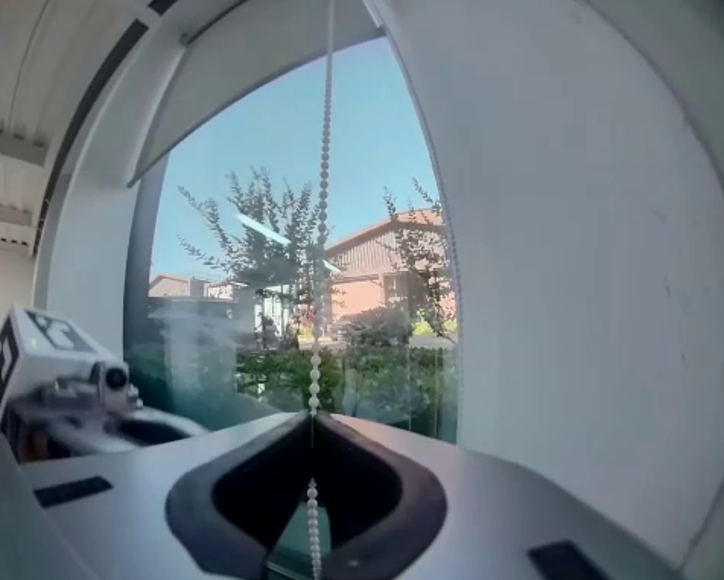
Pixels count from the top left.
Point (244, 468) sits 2.1 inches from the camera.
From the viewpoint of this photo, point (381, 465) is 2.5 inches away.
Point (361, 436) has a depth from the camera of 3.1 inches.
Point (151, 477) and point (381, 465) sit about 2.7 inches from each other.
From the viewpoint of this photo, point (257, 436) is 2.7 inches away.
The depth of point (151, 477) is 1.4 inches.
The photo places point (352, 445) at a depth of 2.9 inches.
